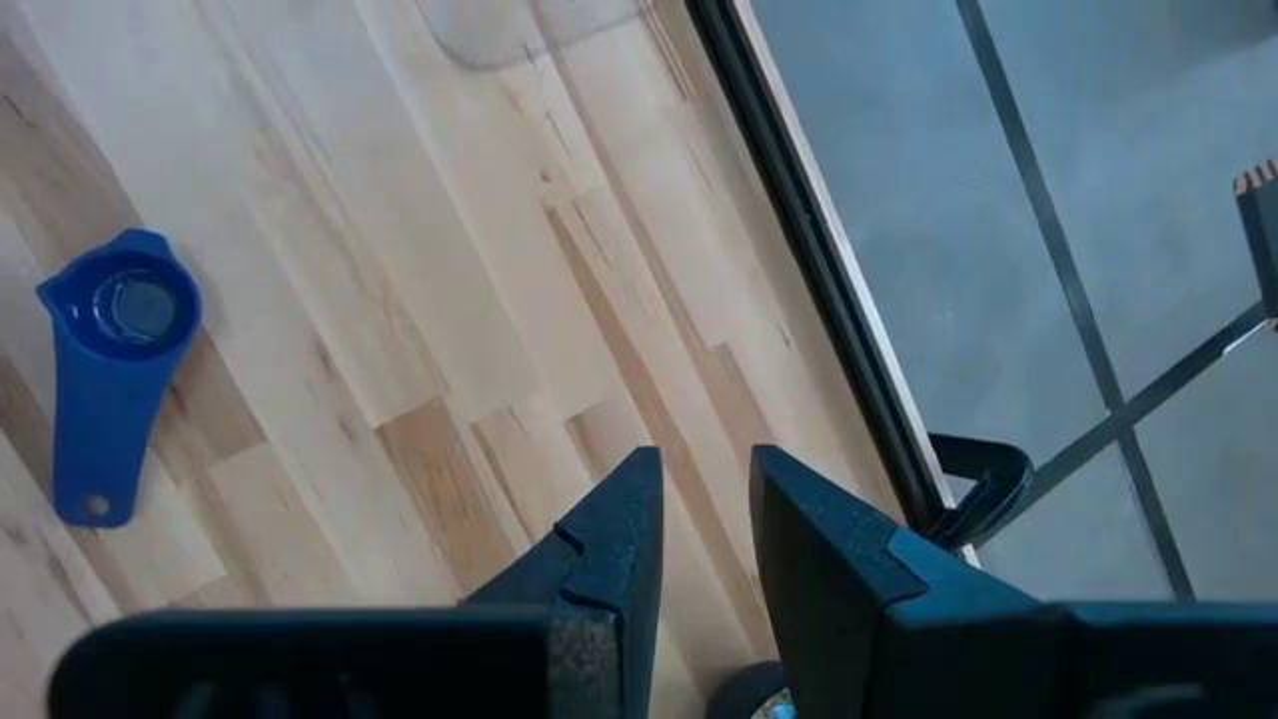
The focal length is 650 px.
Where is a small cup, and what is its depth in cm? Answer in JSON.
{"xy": [110, 370], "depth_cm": 28.0}
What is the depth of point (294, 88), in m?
0.326
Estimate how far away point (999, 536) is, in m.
1.655
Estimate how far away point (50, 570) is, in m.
0.288
